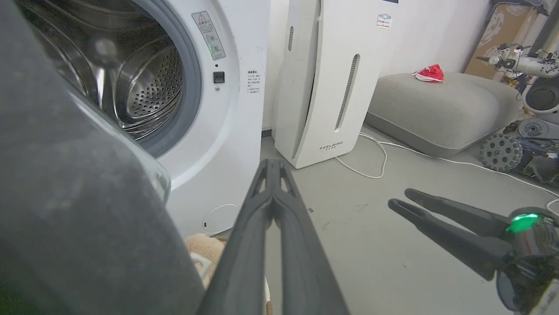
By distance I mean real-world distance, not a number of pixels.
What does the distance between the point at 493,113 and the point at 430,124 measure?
0.370 meters

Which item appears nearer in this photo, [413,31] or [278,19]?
[278,19]

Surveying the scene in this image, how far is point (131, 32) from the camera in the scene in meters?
0.575

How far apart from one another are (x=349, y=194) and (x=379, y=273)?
325 millimetres

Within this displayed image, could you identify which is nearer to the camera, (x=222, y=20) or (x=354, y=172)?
(x=222, y=20)

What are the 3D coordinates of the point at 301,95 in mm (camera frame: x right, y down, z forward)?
(98, -225, 848)

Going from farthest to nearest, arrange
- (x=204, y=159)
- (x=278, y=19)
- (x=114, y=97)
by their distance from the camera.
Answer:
1. (x=278, y=19)
2. (x=114, y=97)
3. (x=204, y=159)

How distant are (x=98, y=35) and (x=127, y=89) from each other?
159 millimetres

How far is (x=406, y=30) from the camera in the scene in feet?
4.093

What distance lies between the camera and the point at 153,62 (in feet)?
2.044

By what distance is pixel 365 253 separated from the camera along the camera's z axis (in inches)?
26.34

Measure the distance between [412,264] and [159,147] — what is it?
2.567 feet

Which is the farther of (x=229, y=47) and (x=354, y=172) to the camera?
(x=354, y=172)

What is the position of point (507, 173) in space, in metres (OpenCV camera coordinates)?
(1.257, 0.114, 1.096)

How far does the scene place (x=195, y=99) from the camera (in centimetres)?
42.3

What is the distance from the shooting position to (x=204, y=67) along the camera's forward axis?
0.400m

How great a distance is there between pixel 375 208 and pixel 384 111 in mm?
646

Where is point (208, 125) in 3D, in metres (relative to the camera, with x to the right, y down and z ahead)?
(-0.148, -0.058, 0.464)

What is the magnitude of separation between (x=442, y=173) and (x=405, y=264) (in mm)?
659

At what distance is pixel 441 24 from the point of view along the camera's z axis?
135.3cm

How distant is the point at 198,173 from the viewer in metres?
0.491

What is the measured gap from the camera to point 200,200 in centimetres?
53.9

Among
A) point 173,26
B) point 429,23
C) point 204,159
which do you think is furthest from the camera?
point 429,23
